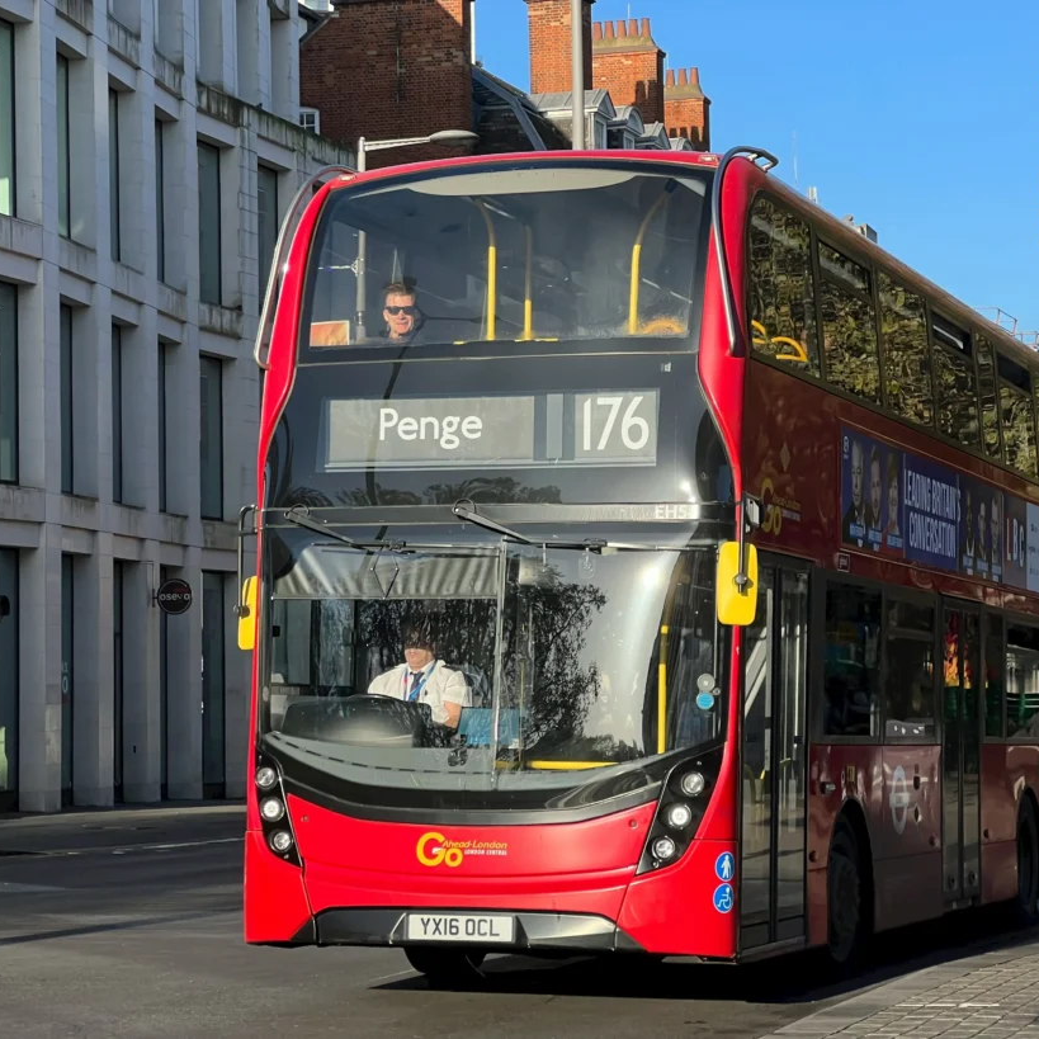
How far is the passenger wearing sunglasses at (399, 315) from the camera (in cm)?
1200.8
